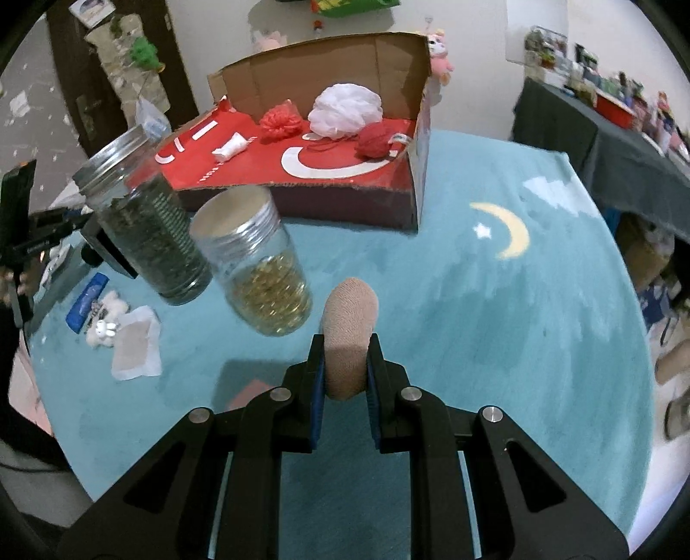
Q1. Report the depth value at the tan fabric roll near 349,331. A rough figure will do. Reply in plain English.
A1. I'd say 108 mm.

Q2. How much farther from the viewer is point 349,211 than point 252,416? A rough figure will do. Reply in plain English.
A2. Approximately 122 mm.

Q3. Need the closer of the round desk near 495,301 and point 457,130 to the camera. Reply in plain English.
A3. The round desk near 495,301 is in front.

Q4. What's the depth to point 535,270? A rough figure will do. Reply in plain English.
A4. The camera is 151 mm from point 535,270.

